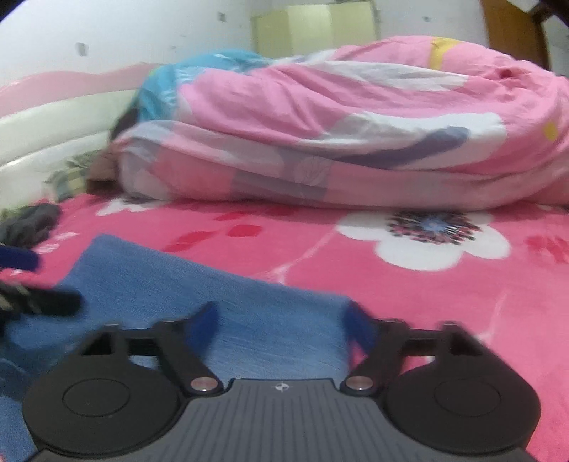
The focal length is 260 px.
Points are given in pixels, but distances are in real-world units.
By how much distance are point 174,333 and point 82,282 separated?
0.504ft

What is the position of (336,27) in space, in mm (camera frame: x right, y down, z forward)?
(421, -1730, 1566)

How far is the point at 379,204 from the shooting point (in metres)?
0.366

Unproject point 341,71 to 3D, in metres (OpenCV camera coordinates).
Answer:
(0.096, -0.286, 0.367)

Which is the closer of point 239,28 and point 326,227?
point 326,227

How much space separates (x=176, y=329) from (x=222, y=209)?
387mm

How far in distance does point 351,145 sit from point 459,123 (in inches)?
6.51

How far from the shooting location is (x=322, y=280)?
0.245 meters

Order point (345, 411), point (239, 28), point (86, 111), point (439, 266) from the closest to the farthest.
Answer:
point (345, 411) → point (439, 266) → point (86, 111) → point (239, 28)

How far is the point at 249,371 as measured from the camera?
11.5 centimetres

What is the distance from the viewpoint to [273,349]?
0.434ft

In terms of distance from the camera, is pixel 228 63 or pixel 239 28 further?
pixel 239 28

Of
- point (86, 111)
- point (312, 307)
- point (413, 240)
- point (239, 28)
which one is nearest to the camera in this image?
point (312, 307)

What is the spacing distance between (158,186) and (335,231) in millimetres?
386

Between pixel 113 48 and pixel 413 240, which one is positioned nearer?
pixel 413 240

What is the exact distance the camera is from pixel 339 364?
115mm

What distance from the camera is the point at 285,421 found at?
4.6 cm

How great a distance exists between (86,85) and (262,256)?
126.2 cm

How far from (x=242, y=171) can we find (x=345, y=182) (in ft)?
0.523

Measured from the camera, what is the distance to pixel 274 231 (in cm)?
35.2

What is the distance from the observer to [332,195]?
14.78 inches

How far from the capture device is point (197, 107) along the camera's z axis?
0.409 metres

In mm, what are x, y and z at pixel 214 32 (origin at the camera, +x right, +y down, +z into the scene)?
(-514, -1577, 1459)
